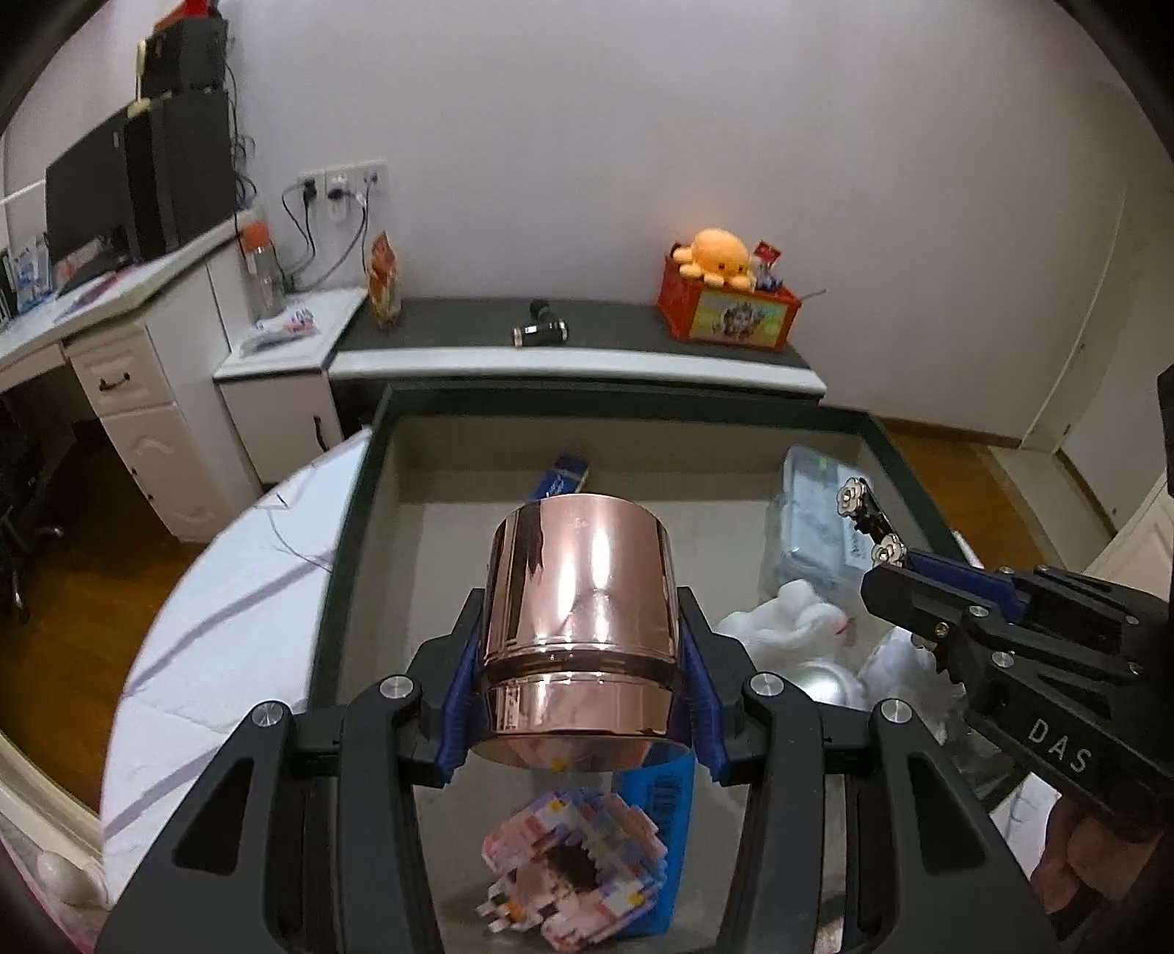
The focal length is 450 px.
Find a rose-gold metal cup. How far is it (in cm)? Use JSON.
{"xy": [580, 637], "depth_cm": 7.5}
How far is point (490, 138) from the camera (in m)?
0.830
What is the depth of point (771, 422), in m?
0.240
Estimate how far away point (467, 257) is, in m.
1.041
